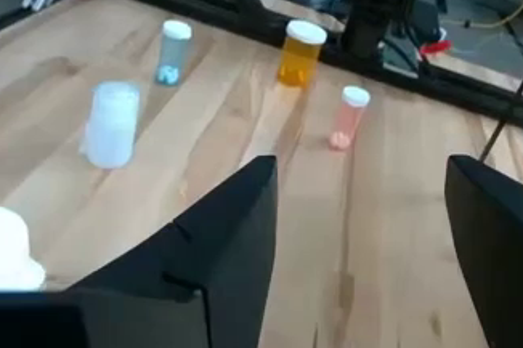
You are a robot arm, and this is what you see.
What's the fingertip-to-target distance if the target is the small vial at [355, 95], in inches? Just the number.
15.8
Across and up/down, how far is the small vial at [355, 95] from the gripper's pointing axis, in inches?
right 0.7 / down 4.8
